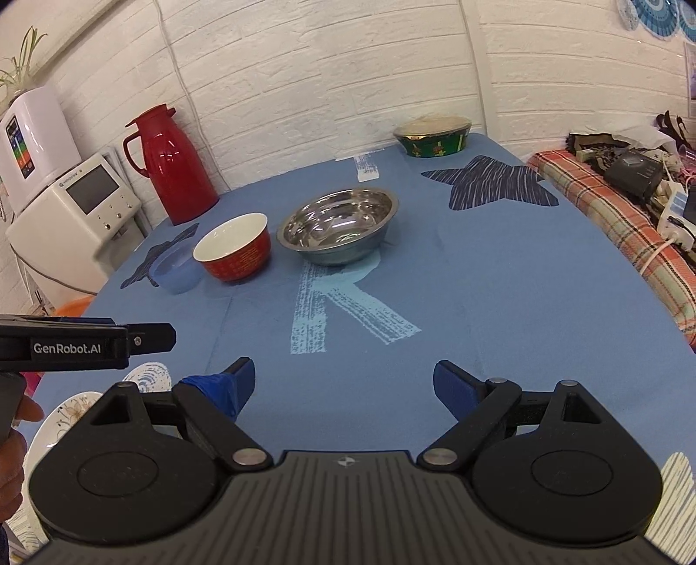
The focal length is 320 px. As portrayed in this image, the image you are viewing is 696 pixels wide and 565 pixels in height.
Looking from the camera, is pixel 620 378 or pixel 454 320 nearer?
pixel 620 378

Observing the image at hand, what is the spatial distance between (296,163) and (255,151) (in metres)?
0.11

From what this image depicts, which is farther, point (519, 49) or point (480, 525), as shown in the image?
point (519, 49)

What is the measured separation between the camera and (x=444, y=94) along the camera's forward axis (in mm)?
628

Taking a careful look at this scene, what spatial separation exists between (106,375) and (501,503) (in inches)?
17.98

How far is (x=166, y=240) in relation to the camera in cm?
64.8

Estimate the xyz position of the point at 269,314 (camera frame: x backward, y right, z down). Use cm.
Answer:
(-33.7, -8.3, 3.3)

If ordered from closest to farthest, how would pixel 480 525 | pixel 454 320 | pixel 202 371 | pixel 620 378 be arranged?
pixel 480 525 < pixel 620 378 < pixel 454 320 < pixel 202 371

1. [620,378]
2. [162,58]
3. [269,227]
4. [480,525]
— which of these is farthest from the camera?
[162,58]

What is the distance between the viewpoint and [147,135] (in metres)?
0.60

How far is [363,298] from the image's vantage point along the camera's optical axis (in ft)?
1.04

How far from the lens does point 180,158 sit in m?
0.64

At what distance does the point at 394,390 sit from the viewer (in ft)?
0.75

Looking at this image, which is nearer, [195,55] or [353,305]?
[353,305]

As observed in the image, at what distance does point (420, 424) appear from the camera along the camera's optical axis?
201mm

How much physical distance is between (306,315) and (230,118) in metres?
0.61

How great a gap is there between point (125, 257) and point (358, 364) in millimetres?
841

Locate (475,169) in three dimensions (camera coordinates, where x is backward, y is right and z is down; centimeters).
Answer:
(-49.2, 21.3, -19.2)

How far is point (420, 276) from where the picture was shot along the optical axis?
1.049 ft

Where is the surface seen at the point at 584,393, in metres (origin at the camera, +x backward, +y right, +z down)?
(-0.072, 0.069, 0.032)

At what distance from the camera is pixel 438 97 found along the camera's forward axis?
2.078ft

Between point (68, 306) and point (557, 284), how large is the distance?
1.16 metres

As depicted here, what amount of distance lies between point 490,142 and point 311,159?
0.42 m
